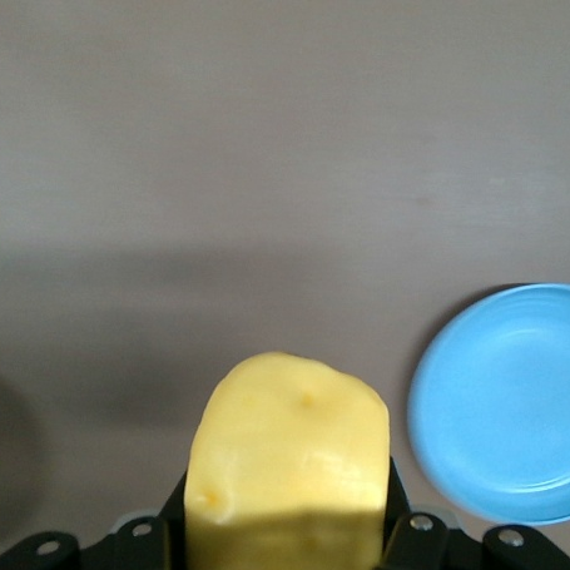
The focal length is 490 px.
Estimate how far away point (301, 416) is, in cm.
13.3
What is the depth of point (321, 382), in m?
0.14
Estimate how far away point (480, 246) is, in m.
0.38
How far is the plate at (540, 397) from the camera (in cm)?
40.4
